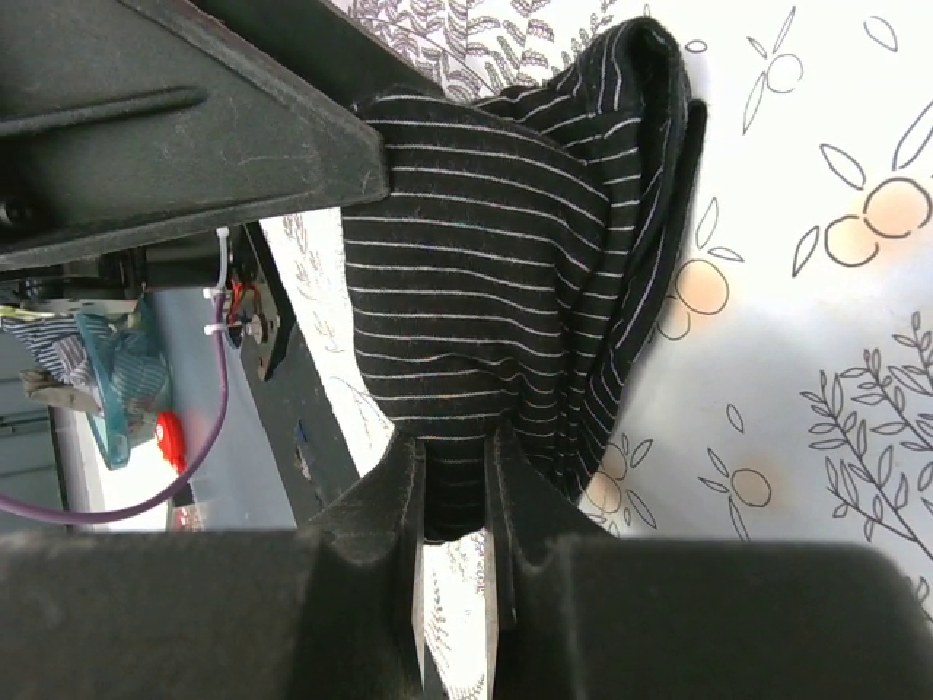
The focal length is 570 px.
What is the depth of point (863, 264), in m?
0.096
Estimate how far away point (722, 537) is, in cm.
12.5
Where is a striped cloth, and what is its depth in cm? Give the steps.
Position in the image: (510, 269)
Endpoints: (356, 335), (680, 238)
Size in pixels = √((680 − 356)² + (335 − 238)²) = 338 px
Actual size ≈ 7.2 cm
Depth = focal length × actual size ÷ size in pixels = 570 × 7.2 ÷ 338 = 12.1 cm
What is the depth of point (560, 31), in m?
0.142
